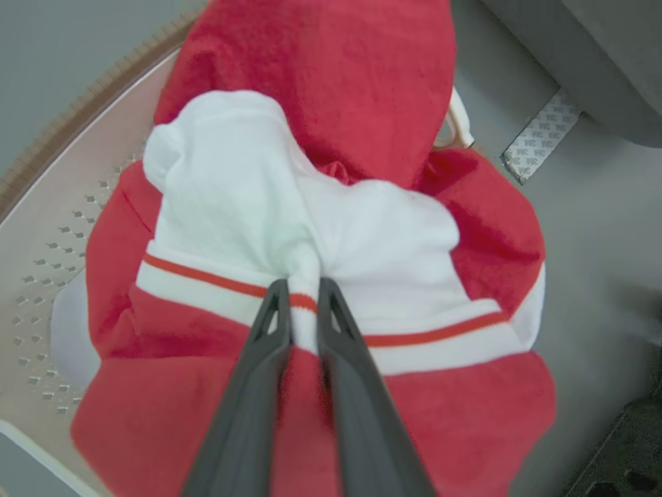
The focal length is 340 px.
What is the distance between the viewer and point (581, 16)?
301 millimetres

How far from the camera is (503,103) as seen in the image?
1.347 ft

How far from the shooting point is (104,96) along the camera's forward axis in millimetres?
172

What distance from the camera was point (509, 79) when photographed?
416 millimetres

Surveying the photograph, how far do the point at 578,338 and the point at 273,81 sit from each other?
1.369 ft

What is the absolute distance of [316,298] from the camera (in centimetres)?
9.6

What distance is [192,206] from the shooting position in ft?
0.36

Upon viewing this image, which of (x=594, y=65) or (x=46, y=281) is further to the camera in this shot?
(x=594, y=65)

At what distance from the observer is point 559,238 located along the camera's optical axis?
40.3 cm

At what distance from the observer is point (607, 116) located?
37.3 centimetres

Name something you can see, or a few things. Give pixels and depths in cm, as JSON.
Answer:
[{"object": "clothing", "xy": [338, 76], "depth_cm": 17.8}]

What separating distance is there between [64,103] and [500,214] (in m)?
0.40

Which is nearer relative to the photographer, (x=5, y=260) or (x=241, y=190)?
(x=241, y=190)

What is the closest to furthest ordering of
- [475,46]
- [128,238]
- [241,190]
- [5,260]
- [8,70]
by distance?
[241,190], [128,238], [5,260], [8,70], [475,46]

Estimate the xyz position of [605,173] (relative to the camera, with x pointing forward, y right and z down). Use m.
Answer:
(0.425, 0.325, -0.089)

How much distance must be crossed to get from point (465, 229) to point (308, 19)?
0.13m

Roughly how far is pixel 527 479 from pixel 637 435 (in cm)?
12.6

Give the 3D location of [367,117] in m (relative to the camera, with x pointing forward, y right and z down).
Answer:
(0.184, 0.019, -0.070)
